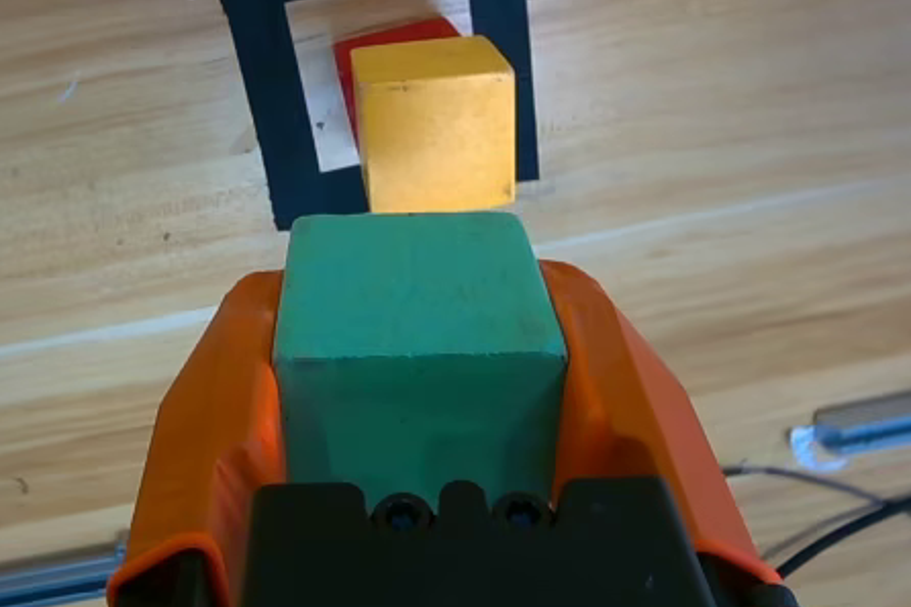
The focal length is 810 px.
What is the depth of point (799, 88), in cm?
29.9
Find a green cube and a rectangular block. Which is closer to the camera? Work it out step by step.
Green cube: pixel (417, 334), depth ≈ 11.3 cm
Rectangular block: pixel (436, 131), depth ≈ 21.1 cm
Compare the depths: 11.3 < 21.1
Closer: green cube
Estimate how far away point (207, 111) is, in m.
0.285
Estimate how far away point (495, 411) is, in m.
0.115
